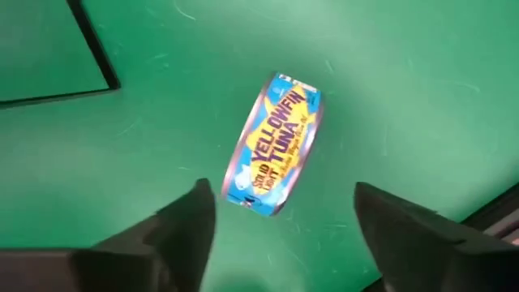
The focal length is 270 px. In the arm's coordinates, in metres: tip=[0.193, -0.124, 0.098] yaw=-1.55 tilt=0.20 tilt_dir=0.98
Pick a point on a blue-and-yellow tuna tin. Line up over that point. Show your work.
Blue-and-yellow tuna tin: at (284, 120)
Where the gripper would land: (289, 179)
Offset right in the picture ≈ -0.003 m
Offset up in the picture ≈ 0.026 m
Picture right, in the arm's axes = (cos(yaw), sin(yaw)) = (cos(-1.55), sin(-1.55)) = (0.021, -1.000)
Picture up, in the arm's axes = (-sin(yaw), cos(yaw)) = (1.000, 0.021)
Move = offset right × picture right + offset up × picture up = -0.003 × (0.021, -1.000) + 0.026 × (1.000, 0.021) = (0.026, 0.004) m
New position = tip + move = (0.193, -0.124) + (0.026, 0.004) = (0.219, -0.120) m
Distance to move = √(0.026² + 0.004²) = 0.026 m
Lined up already (within 0.02 m)? 0.026 ≥ 0.02, so no
